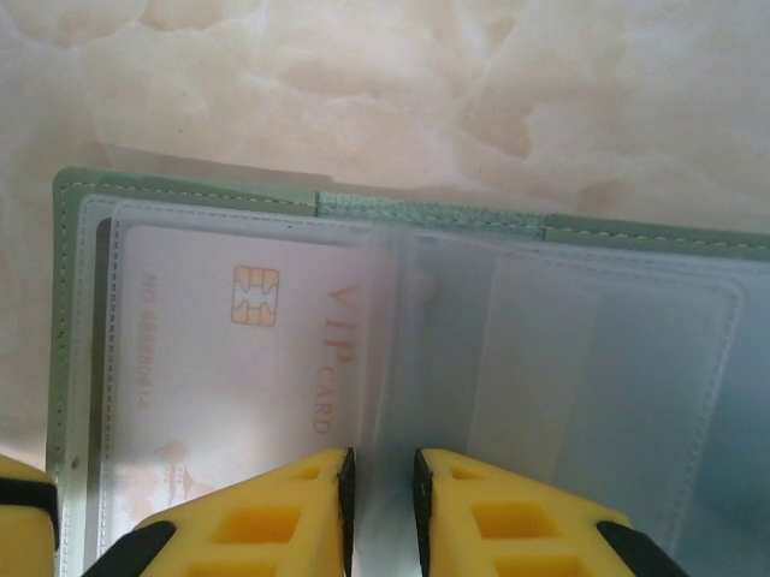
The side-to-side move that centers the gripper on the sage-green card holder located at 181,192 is 4.3 cm to the left.
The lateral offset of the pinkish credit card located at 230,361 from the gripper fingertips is 3.1 cm to the left.
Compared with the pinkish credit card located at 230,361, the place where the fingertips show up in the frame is lower.
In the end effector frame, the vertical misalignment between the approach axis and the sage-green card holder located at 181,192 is 4.8 cm up.
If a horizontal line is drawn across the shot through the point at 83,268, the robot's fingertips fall below it.
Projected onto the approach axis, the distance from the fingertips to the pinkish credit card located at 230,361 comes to 1.0 cm.
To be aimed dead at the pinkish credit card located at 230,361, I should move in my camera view up.
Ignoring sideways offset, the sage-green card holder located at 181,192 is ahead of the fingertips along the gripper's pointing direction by 3.0 cm.
